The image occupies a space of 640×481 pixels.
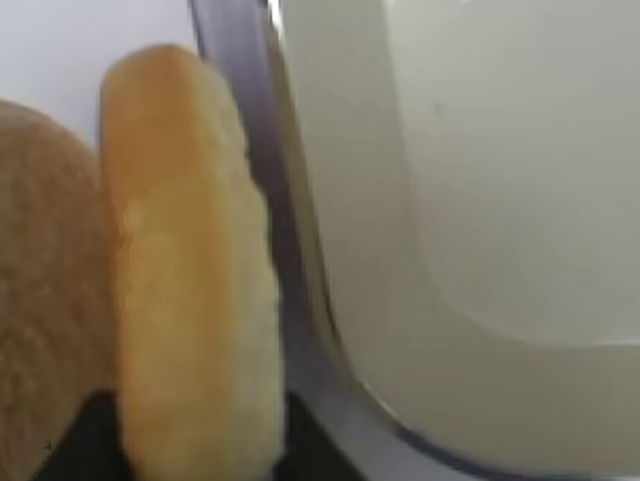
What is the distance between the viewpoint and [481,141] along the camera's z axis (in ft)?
0.542

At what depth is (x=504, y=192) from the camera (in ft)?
0.548

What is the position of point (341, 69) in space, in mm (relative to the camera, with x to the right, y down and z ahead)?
(3, -26, 157)

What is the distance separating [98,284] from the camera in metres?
0.167

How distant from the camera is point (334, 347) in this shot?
16.1 centimetres

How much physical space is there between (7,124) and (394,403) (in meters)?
0.071

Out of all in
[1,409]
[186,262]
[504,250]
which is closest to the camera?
[186,262]

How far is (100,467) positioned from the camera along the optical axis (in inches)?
3.76

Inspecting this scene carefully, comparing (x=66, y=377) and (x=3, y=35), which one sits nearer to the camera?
(x=66, y=377)

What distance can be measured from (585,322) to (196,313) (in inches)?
3.49

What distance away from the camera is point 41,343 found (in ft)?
0.507

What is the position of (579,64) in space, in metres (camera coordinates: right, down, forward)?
(0.037, -0.025, 0.157)

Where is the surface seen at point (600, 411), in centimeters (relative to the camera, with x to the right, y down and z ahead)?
(4.1, 2.6, 16.3)

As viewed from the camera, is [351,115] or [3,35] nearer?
[351,115]

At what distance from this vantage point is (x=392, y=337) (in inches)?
6.64

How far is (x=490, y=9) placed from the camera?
15.8 centimetres

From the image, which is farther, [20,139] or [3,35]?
[3,35]

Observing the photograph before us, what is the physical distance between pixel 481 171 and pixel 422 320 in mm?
26

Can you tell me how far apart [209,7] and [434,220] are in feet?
0.166

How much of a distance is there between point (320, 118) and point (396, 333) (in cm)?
3.9

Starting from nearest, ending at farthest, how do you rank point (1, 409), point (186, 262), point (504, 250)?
1. point (186, 262)
2. point (1, 409)
3. point (504, 250)

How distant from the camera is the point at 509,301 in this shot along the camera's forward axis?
0.570ft

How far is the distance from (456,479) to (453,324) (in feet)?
0.107
